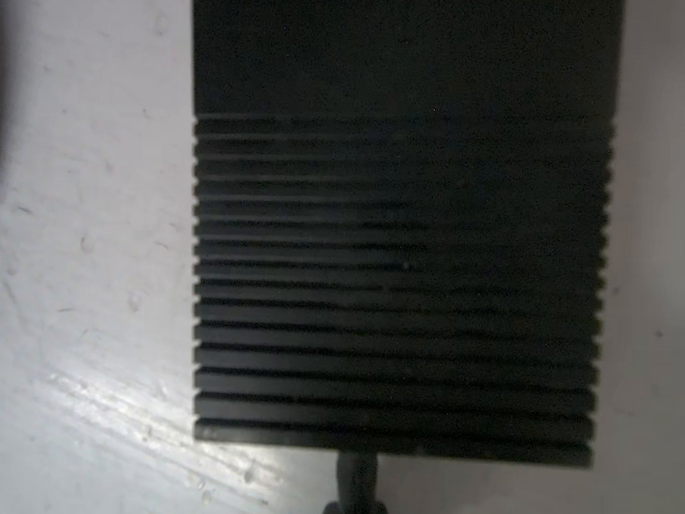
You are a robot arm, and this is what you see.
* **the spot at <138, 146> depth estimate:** 9.6 cm
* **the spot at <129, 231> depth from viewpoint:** 9.7 cm
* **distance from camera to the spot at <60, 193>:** 9.9 cm
